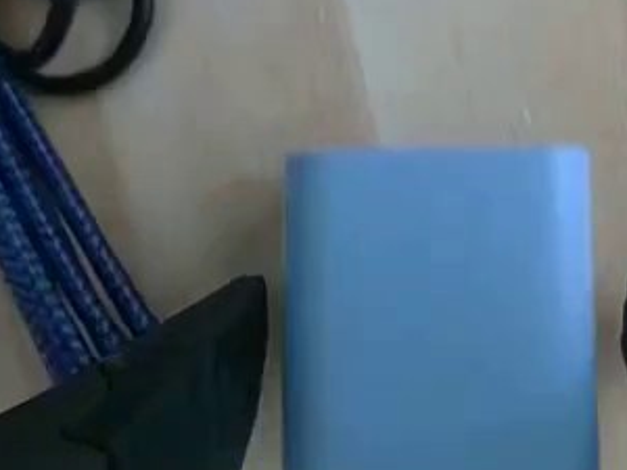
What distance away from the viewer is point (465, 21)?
0.350 ft

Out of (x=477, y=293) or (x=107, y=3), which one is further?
(x=107, y=3)

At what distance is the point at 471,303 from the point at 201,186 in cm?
5.0

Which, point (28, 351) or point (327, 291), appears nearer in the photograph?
point (327, 291)

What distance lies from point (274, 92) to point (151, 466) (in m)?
0.063

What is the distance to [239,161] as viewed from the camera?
112 mm

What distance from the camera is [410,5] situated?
4.25 inches

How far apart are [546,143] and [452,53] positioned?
0.021 m

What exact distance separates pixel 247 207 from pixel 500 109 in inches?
1.73

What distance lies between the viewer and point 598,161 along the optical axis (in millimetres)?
104

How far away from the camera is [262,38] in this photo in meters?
0.112

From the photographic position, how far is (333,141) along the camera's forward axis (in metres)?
0.110

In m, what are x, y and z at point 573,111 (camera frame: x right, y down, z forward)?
(0.042, -0.020, 0.104)

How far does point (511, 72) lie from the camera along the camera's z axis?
0.106 meters

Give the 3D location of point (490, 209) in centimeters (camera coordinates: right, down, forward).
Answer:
(2.3, -0.3, 8.5)

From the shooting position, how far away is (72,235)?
4.52 inches

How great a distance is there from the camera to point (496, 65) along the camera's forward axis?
10.6 cm

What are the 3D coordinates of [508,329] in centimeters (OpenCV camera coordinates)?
(2.5, 1.2, 8.4)

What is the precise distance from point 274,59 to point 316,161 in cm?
3.0

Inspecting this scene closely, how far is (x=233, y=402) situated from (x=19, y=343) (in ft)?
0.151

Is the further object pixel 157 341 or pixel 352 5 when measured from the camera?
pixel 352 5
